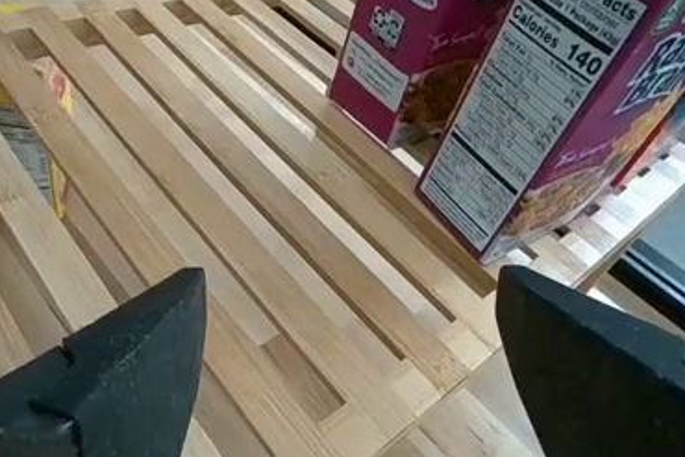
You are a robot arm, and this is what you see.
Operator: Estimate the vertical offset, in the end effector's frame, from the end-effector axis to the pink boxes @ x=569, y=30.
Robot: 1.5 inches up
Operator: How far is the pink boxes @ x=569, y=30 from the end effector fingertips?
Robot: 4.4 inches
